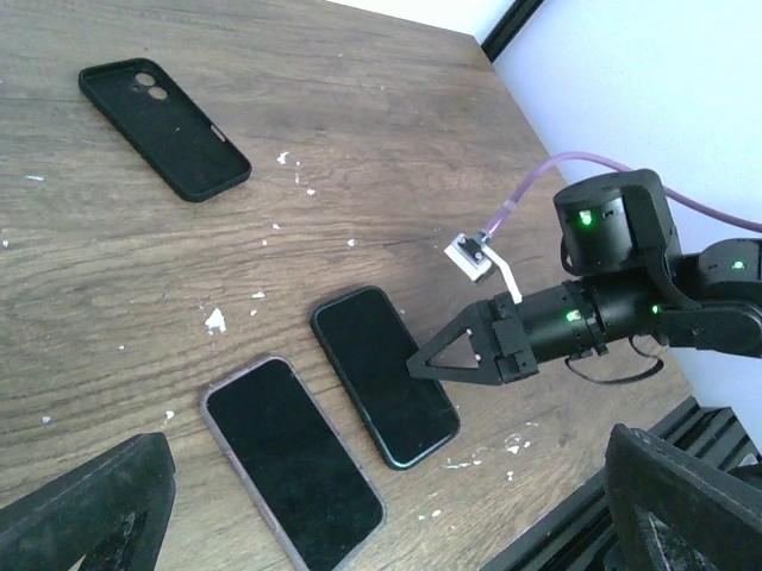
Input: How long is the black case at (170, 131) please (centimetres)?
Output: about 15.6 cm
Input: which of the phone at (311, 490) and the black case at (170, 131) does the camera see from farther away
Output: the black case
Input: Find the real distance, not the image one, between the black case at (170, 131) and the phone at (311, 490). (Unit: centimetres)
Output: about 32.9 cm
